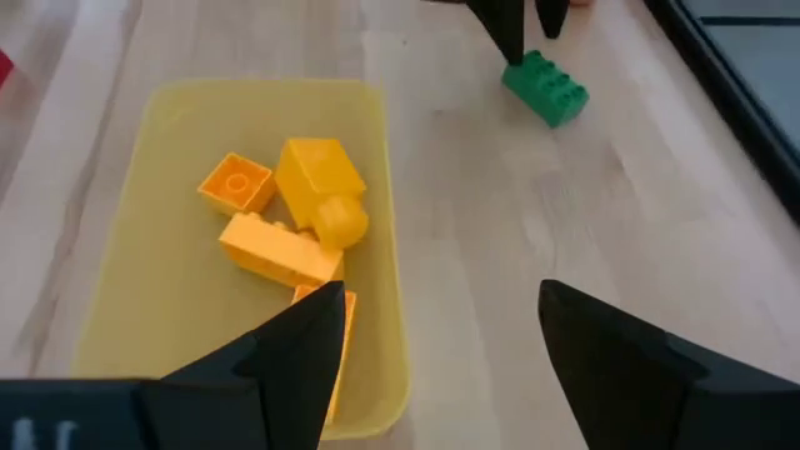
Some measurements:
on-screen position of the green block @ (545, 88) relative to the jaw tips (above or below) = Above
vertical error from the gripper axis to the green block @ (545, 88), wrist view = Up 4.8 cm
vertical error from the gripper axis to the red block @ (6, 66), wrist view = Up 6.3 cm
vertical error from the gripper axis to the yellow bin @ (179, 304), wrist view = Down 6.1 cm
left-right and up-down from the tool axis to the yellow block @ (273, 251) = Left 7.6 cm; down 2.8 cm
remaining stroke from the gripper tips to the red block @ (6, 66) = 21.4 cm
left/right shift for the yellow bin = Left 13.3 cm
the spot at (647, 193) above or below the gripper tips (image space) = Above
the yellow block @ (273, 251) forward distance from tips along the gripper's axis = 9.2 cm
